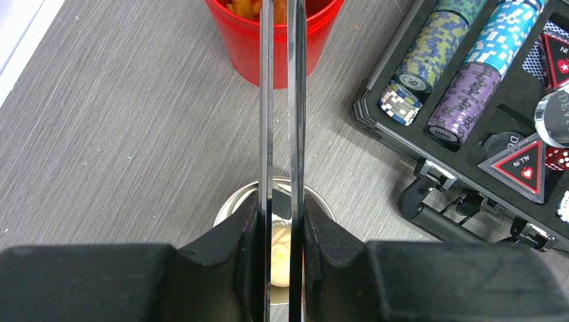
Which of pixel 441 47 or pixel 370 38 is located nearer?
pixel 441 47

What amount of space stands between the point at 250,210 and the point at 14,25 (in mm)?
376

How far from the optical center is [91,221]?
1.037 ft

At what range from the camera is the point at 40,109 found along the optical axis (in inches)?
12.31

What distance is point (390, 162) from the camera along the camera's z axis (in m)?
0.330

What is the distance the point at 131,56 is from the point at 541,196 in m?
0.452

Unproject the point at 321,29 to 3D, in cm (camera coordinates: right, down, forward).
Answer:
(2.6, -9.3, 20.1)

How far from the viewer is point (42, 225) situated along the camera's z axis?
314 millimetres

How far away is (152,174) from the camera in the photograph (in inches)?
12.54

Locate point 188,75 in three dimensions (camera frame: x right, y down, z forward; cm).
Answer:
(-10.5, -9.7, 31.9)

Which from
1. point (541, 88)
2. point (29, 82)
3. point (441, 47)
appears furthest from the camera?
point (29, 82)

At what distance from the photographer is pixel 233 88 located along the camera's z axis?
1.056 ft

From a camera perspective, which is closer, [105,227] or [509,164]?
[509,164]

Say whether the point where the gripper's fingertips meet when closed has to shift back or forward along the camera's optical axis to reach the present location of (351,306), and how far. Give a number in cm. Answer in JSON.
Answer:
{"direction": "back", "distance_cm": 10.5}

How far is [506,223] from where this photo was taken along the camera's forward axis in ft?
1.101

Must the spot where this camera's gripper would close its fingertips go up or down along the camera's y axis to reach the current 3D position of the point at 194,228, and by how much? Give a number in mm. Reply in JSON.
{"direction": "down", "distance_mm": 55}

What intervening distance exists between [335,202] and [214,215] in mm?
137

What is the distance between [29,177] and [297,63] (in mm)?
351

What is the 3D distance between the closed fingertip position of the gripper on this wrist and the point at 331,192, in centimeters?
18.7

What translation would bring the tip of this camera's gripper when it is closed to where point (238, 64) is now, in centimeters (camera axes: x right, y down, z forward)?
(-4.3, -11.6, 13.8)

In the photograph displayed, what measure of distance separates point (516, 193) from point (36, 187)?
19.81 inches

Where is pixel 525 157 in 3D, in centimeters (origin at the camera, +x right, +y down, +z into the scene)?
(24.0, -0.5, 28.5)

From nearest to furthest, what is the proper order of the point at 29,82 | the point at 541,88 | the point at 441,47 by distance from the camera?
1. the point at 441,47
2. the point at 541,88
3. the point at 29,82

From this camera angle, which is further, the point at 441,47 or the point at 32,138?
the point at 32,138

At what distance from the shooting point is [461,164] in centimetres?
28.0

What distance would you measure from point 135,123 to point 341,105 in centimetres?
23.0

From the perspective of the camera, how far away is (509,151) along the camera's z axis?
28.7cm
